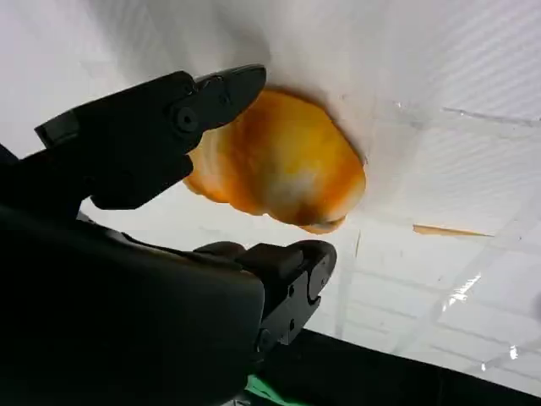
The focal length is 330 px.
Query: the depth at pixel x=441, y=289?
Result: 26.9 centimeters
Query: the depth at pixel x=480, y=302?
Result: 26.3 centimeters
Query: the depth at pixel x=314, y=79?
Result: 14.6 centimeters
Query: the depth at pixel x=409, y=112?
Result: 14.3 centimeters
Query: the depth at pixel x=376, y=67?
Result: 13.2 centimeters
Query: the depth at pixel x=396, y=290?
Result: 30.0 centimeters
